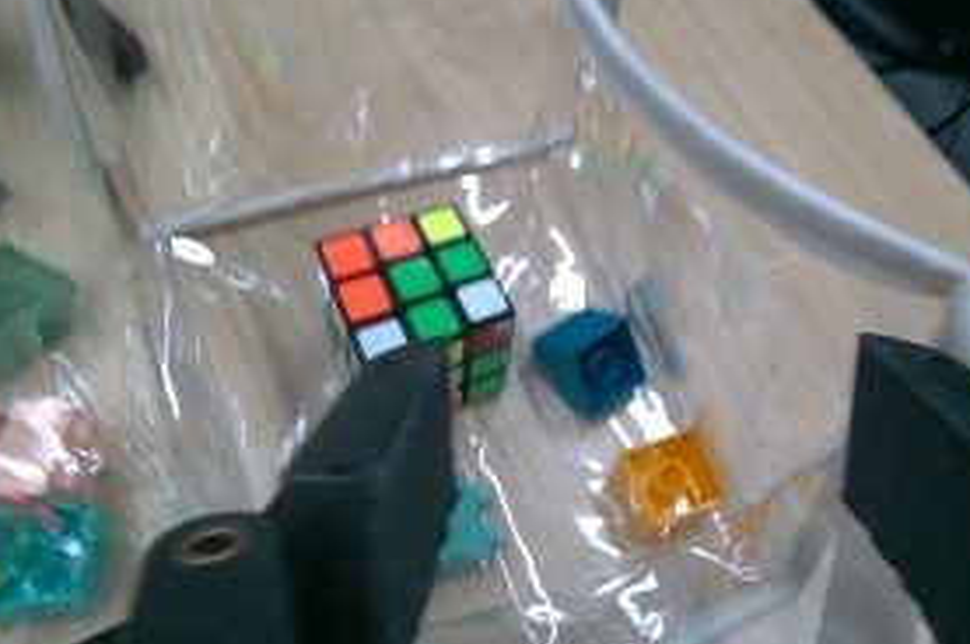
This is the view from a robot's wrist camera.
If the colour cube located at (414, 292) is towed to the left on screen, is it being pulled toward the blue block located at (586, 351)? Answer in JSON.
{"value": "no"}
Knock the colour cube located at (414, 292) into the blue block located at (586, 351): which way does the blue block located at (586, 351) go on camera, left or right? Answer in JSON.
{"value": "right"}
